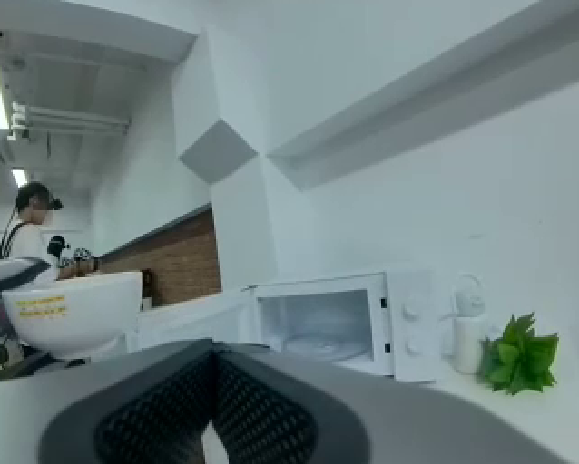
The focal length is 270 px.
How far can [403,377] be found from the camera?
1.850 feet

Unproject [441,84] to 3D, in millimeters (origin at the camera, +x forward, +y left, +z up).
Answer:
(722, -462, 406)

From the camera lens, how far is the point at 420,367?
55.1 cm

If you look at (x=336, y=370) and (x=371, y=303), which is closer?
(x=336, y=370)

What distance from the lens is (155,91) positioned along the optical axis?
195.7cm

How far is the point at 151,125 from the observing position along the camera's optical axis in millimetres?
2017

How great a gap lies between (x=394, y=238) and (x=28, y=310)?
90.4cm

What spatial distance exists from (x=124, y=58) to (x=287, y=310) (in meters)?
2.596

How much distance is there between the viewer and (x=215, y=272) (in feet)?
5.386

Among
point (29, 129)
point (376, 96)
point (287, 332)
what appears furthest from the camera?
point (29, 129)

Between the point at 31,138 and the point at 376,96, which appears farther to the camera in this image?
the point at 31,138

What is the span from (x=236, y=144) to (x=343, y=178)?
16.39 inches

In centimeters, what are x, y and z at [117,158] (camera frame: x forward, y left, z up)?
(291.3, 215.2, 93.0)

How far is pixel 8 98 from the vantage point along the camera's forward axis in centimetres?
159.5

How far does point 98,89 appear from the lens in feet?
7.200

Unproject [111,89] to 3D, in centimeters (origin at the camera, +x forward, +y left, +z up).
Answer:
(227.0, 184.0, 154.6)

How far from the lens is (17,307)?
4.04 inches

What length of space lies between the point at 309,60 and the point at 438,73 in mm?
408

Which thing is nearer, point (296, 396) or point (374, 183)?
point (296, 396)

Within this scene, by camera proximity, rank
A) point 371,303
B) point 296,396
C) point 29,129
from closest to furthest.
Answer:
1. point 296,396
2. point 371,303
3. point 29,129

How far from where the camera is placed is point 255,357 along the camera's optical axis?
0.319 ft

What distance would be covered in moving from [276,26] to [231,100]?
357 mm

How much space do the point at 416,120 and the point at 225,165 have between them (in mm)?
736
